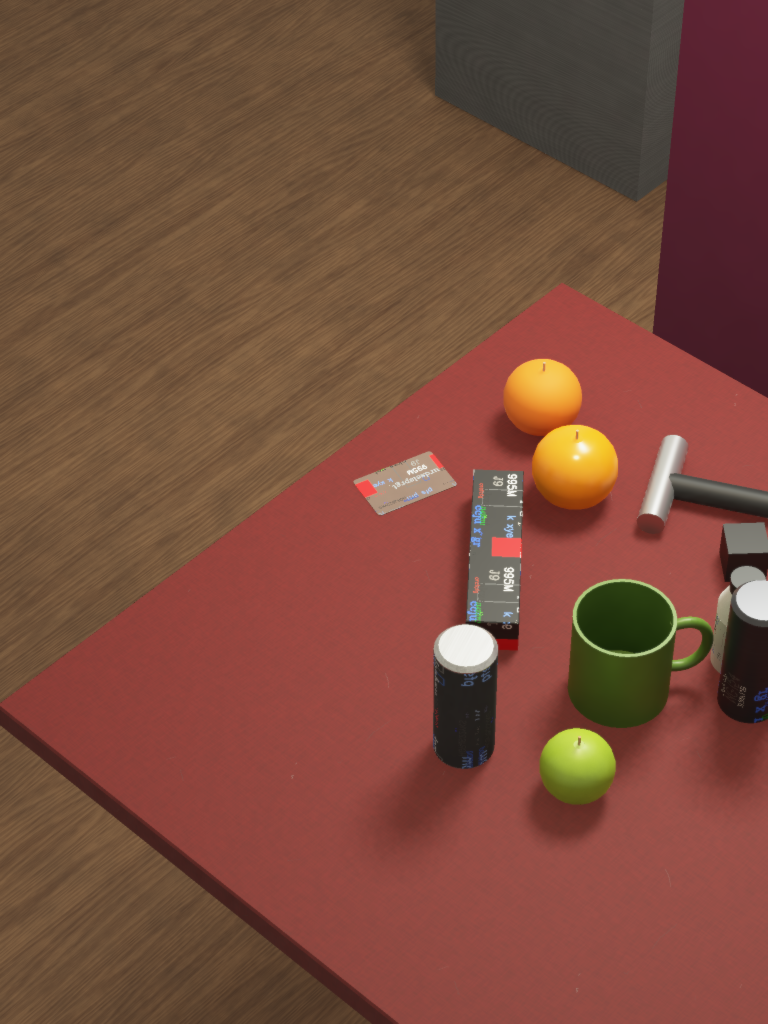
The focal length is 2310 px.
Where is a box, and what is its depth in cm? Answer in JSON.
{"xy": [496, 555], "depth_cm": 209.8}
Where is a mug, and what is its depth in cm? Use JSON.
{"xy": [626, 630], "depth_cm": 204.0}
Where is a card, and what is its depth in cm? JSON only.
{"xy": [404, 483], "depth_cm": 221.6}
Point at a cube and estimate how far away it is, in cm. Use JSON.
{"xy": [743, 547], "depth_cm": 210.0}
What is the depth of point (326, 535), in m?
2.170
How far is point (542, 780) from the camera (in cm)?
193.2
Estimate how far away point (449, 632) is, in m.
1.905
